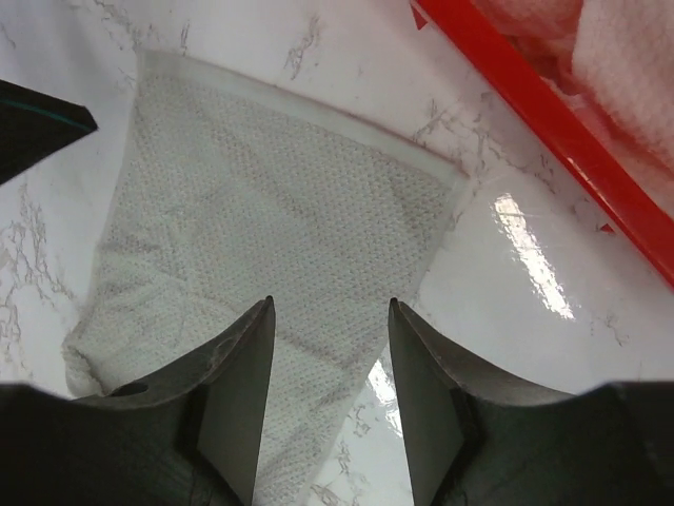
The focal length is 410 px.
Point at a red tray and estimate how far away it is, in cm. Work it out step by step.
Pixel: (630, 208)
Edges: (543, 142), (573, 113)
Span in the image = sqrt((573 - 543)**2 + (142 - 113)**2) = 42 px
Real span ~ 1.5 cm
Distance from the camera = focal length * real span / span in the image = 410 * 1.5 / 42 = 14.6 cm
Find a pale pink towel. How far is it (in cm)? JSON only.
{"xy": [602, 53], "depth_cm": 14.7}
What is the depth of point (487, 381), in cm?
7.9
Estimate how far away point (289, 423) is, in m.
0.291
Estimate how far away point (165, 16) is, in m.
0.278
